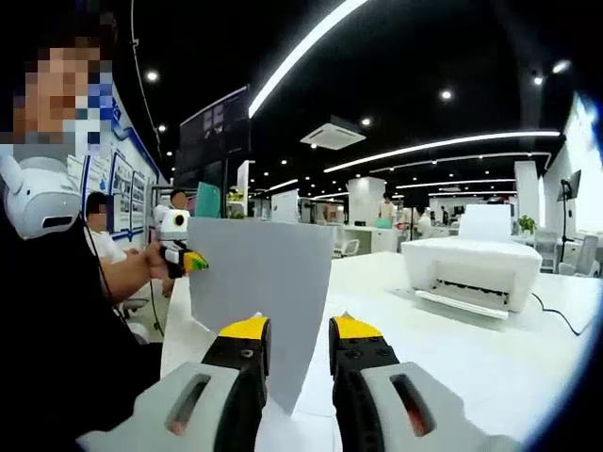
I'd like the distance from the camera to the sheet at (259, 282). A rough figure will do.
22 cm.
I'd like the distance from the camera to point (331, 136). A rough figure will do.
331 cm.
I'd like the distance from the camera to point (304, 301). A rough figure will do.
18 cm.
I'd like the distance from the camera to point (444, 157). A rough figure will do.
384 cm.
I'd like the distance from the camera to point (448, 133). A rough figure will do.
285 cm.
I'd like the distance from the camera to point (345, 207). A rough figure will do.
529 cm.
